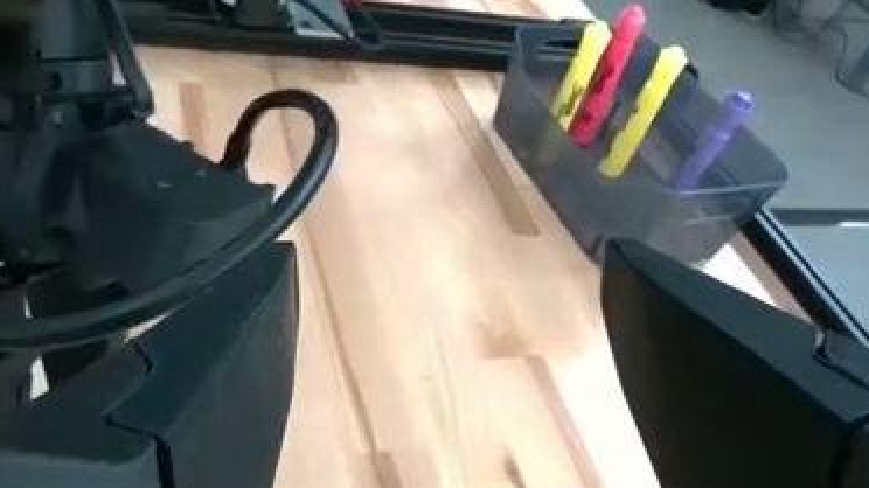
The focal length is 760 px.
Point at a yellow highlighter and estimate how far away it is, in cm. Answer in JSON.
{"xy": [599, 36], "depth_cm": 54.0}
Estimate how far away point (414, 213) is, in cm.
51.3
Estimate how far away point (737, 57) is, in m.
3.068
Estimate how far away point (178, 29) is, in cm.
58.0
